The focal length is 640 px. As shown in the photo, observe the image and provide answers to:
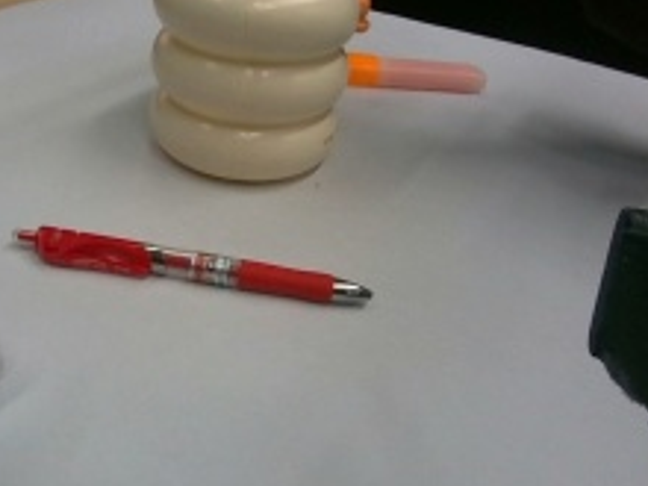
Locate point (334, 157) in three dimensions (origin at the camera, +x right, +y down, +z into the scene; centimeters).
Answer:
(0.5, -4.9, 37.1)

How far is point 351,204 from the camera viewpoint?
333 mm

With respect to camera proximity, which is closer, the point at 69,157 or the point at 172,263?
the point at 172,263

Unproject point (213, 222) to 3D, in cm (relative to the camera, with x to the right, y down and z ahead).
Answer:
(-5.2, -1.0, 29.7)

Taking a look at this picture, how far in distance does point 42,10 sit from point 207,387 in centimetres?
42.4

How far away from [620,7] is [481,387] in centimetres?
24.2

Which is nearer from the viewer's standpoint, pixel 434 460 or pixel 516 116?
pixel 434 460

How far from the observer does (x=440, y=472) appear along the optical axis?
212 millimetres

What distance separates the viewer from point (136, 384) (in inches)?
8.39

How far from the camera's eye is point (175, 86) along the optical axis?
304mm

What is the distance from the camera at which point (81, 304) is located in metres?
0.24

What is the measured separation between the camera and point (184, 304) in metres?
0.25

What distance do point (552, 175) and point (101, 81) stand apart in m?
0.29

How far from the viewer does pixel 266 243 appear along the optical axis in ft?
0.96

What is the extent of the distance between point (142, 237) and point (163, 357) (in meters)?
0.07

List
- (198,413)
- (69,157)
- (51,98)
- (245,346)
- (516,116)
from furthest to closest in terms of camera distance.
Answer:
(516,116), (51,98), (69,157), (245,346), (198,413)

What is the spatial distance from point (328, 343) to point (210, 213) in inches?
3.68

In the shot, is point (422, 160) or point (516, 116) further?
point (516, 116)

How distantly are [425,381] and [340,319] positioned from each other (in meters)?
0.04

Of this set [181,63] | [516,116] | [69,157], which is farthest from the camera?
[516,116]

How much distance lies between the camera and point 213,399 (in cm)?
21.5

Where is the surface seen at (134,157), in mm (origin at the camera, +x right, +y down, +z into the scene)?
(-102, -46, 332)

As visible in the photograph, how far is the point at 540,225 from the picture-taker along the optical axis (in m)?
0.35
